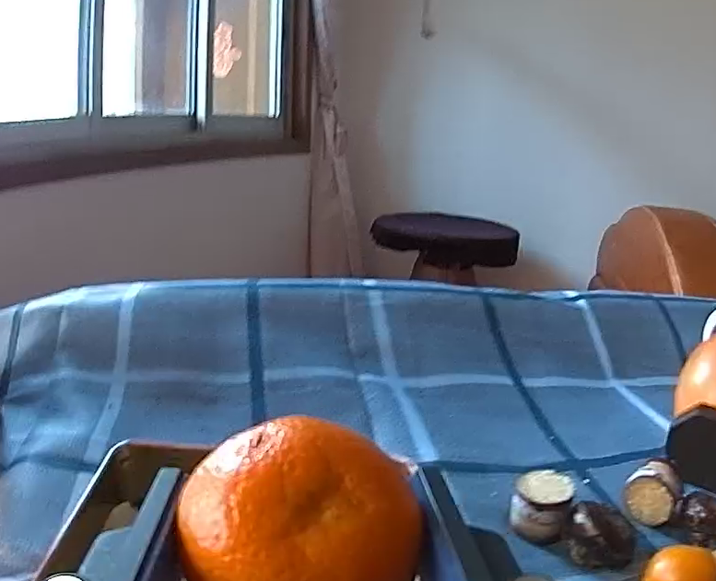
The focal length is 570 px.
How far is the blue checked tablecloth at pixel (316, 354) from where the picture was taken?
Roughly 0.43 m from the viewpoint.
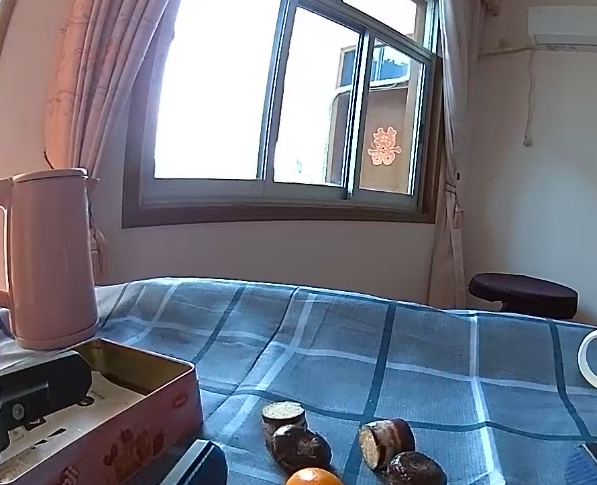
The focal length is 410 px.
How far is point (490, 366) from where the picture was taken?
Roughly 0.41 m from the viewpoint.
